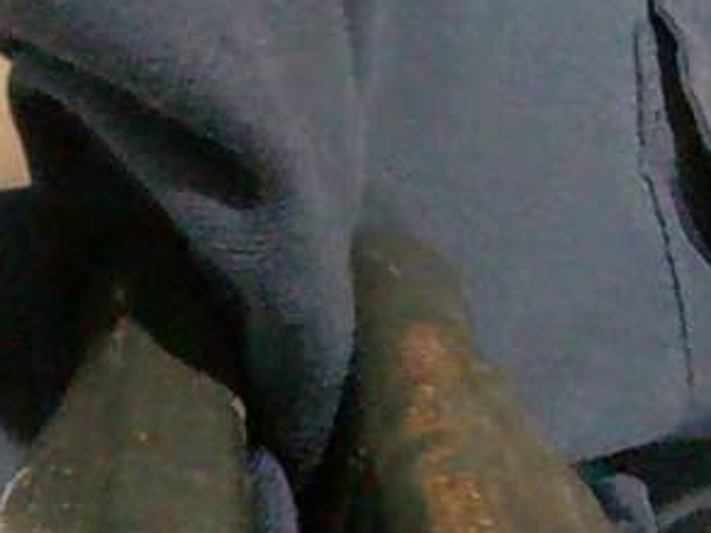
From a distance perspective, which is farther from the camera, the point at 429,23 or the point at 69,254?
the point at 429,23

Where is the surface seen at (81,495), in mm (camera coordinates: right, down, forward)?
(-16, 14, 58)

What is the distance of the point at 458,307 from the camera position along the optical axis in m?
0.076

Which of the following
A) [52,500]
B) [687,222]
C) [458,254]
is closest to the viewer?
[52,500]

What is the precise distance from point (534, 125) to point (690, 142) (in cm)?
3.4

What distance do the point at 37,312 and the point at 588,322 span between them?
0.226ft

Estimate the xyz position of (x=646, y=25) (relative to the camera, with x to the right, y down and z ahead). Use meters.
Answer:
(0.039, -0.033, 0.142)

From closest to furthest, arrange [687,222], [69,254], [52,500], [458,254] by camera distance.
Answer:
[52,500]
[69,254]
[458,254]
[687,222]

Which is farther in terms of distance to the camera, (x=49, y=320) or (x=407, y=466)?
(x=49, y=320)

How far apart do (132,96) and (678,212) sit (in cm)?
9.5

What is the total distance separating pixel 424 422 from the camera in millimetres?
65

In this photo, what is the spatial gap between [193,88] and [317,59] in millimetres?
12

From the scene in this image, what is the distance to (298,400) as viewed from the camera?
0.229 feet

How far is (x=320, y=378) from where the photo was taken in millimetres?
70

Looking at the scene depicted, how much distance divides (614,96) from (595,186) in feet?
0.045

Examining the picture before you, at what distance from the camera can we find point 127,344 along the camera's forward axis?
0.217ft

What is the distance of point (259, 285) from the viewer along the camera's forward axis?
66mm

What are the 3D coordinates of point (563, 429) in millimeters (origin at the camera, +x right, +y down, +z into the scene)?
(24, 19, 122)

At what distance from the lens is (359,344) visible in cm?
7.2

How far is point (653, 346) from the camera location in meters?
0.132

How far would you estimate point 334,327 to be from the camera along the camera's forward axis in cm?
6.8

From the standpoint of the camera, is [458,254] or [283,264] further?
[458,254]
